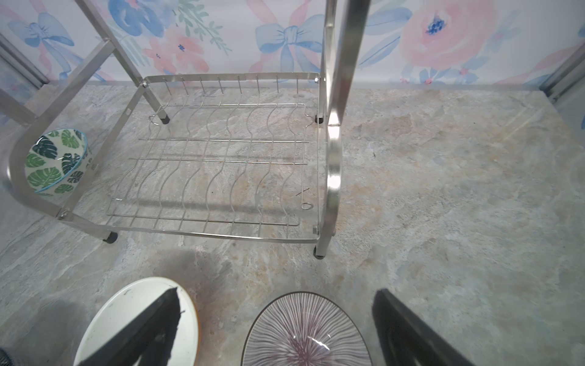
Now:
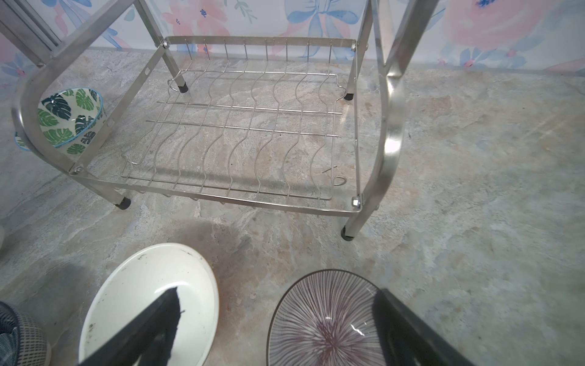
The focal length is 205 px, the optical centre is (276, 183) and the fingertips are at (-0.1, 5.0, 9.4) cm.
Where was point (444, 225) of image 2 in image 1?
[405, 238]
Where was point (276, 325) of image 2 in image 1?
[249, 347]
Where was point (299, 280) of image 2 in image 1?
[270, 304]
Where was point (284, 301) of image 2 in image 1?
[256, 324]
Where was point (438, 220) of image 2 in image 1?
[400, 233]
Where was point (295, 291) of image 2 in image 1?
[267, 314]
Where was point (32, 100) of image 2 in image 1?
[21, 158]
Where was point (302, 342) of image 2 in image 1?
[277, 360]
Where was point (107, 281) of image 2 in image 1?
[95, 317]
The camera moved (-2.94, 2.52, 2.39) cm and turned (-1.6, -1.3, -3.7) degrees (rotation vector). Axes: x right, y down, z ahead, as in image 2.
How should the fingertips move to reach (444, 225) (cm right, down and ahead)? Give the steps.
In image 1: (405, 238)
Lens distortion: small
Corrected for the turn = (405, 238) rotated by (1.6, 1.3, 3.7) degrees = (407, 241)
Shift in x = 407 - 444 = -37 px
Pixels from centre = 407 - 276 = 131 px
Depth = (focal length * move right - pixels from centre * move ahead) / shift = (205 * (-2.94) - 131 * 2.39) / (-37) = (-602.7 - 313.09) / (-37) = -915.79 / (-37) = 24.8 cm
Right of the camera ~ 20.3 cm
Down from the camera ~ 4.8 cm
From the fingertips = (right, down, depth) - fingertips = (20.3, 4.8, 24.8) - (-0.1, 5.0, 9.4) = (20.4, -0.2, 15.4) cm
Between the fingers? no
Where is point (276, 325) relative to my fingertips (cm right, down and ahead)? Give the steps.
In image 1: (249, 347)
Lens distortion: small
Corrected for the turn = (249, 347) rotated by (1.6, 1.3, 3.7) degrees = (244, 335)
Shift in x = 244 - 276 = -32 px
Pixels from centre = 244 - 276 = -32 px
Depth = (focal length * move right - pixels from centre * move ahead) / shift = (205 * (-2.94) - (-32) * 2.39) / (-32) = (-602.7 - (-76.48)) / (-32) = -526.22 / (-32) = 16.4 cm
Right of the camera ~ 0.0 cm
Down from the camera ~ 10.7 cm
From the fingertips = (right, down, depth) - fingertips = (0.0, 10.7, 16.4) - (-0.1, 5.0, 9.4) = (0.1, 5.7, 7.0) cm
Between the fingers? no
